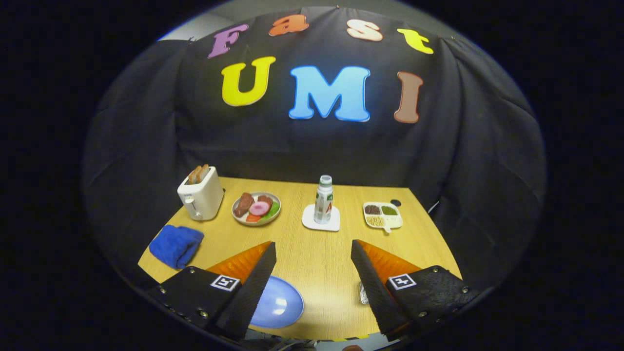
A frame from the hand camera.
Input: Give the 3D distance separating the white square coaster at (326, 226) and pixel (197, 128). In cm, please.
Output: 89.1 centimetres
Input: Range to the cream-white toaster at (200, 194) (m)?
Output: 0.442 metres
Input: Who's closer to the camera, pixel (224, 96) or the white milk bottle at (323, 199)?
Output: the white milk bottle at (323, 199)
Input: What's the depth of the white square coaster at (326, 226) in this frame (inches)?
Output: 21.3 inches
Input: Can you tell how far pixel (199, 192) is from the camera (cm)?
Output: 43.5 centimetres
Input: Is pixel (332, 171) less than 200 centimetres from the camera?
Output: yes
